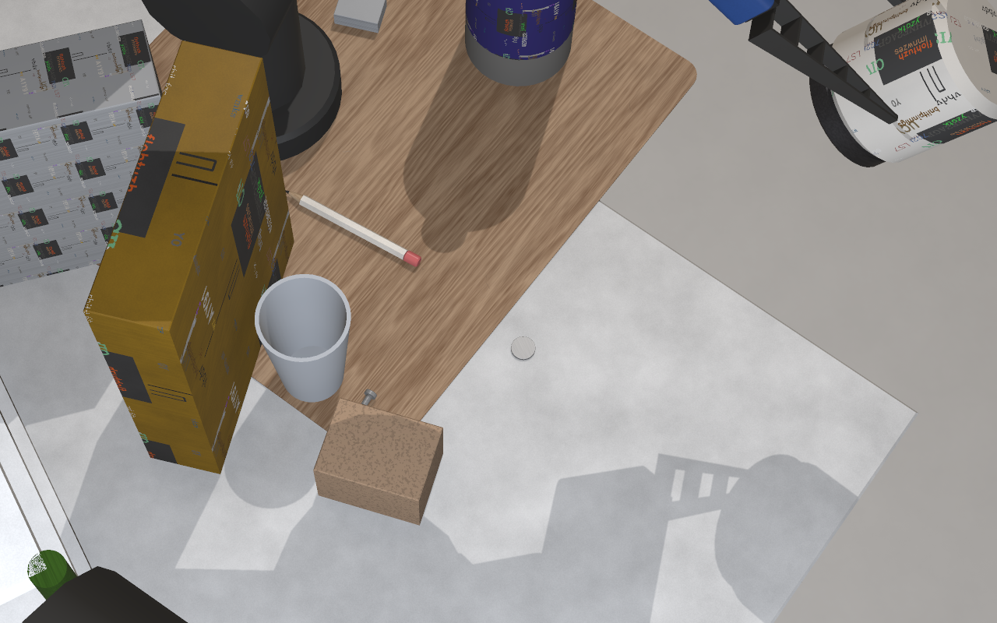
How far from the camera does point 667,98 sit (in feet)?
4.710

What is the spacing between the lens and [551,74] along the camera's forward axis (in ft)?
4.714

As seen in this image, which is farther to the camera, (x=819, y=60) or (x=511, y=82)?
(x=511, y=82)

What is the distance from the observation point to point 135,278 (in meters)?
1.062

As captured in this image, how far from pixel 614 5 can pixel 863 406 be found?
114.0 cm

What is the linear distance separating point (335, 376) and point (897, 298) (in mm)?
1104

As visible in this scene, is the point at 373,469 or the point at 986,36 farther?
the point at 373,469

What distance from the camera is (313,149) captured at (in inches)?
55.38

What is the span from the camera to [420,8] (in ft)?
4.801

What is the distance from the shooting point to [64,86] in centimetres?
117.4

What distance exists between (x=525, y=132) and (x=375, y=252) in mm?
160

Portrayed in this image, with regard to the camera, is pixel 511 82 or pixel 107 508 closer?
pixel 107 508

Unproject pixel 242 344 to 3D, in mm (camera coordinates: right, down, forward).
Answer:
(-184, 24, 1268)

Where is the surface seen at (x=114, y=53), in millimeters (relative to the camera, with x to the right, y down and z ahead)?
(-258, -174, 1186)

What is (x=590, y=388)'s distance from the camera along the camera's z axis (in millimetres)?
1333

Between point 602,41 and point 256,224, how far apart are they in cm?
38.0

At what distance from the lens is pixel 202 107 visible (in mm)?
1111

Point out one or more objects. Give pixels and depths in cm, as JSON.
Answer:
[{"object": "box", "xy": [378, 461], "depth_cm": 124.1}, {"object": "cup", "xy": [305, 332], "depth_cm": 131.5}]
